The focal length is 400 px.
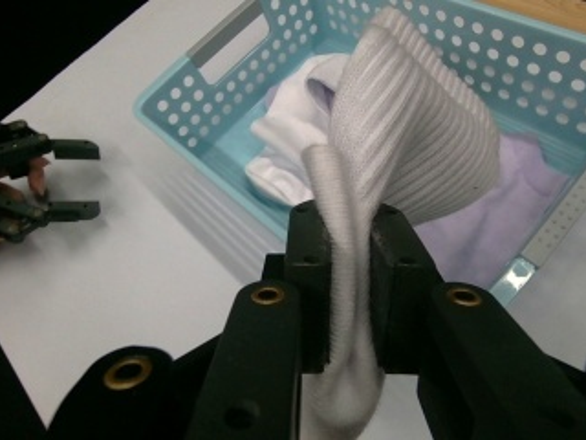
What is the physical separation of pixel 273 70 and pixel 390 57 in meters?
0.30

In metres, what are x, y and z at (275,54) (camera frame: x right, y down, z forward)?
(-0.016, -0.156, 0.374)

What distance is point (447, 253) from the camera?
253 millimetres

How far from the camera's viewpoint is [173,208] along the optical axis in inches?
14.51

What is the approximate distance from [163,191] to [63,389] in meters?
0.18

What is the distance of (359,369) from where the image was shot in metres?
0.09

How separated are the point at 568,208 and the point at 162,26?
497 millimetres

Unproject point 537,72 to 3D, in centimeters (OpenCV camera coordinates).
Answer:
(16.5, -9.9, 25.9)

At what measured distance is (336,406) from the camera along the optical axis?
0.09m

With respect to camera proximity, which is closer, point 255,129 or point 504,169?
point 504,169

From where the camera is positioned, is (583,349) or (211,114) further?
(211,114)

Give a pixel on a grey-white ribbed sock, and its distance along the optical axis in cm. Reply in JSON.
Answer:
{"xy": [409, 145], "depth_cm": 11.3}

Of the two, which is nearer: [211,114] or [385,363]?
[385,363]

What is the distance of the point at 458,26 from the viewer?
0.920ft

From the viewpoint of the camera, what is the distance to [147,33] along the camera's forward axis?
50.7 centimetres

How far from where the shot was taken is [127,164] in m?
0.41

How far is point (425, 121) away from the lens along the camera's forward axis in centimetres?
11.3

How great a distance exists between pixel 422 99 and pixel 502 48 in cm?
21.2
